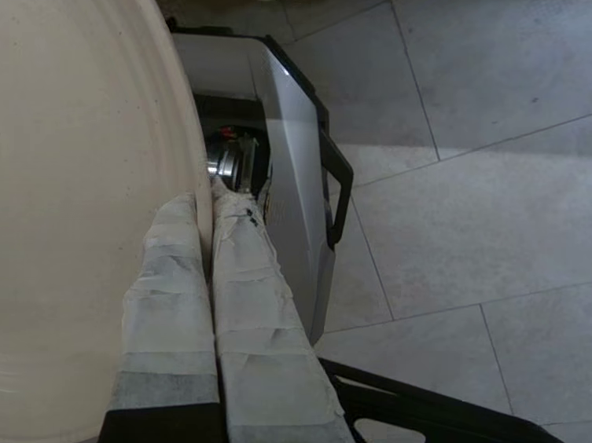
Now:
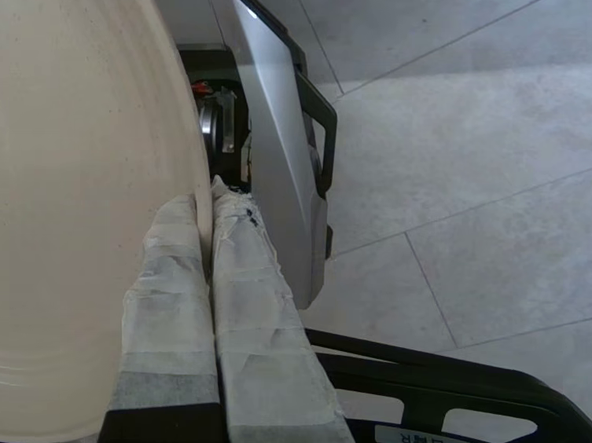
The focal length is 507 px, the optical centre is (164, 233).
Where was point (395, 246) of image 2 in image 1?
[468, 316]
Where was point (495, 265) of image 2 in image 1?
[570, 347]
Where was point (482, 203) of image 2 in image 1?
[565, 284]
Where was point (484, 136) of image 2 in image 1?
[578, 219]
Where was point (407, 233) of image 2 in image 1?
[482, 305]
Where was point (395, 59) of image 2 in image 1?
[499, 133]
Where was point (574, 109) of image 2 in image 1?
out of view
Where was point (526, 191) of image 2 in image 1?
out of view
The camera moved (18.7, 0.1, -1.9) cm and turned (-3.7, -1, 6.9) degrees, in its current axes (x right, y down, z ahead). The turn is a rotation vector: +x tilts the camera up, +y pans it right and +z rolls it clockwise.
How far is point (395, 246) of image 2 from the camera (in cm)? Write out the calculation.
Match in image 1: (468, 316)
Lens distortion: small
Corrected for the turn = (468, 316) rotated by (3.7, 1, -6.9) degrees = (484, 246)
Disparity in x = 484 − 395 = 89 px
Pixels from centre = 484 − 164 = 320 px
Depth = (focal length × move right − pixels from centre × move ahead) / disparity = (507 × 18.7 − 320 × (-1.9)) / 89 = (9480.9 − (-608)) / 89 = 10088.9 / 89 = 113.4 cm
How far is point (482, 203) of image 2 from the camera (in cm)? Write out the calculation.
Match in image 1: (565, 284)
Lens distortion: too large to triangulate
Estimated depth ≈ 101.2 cm
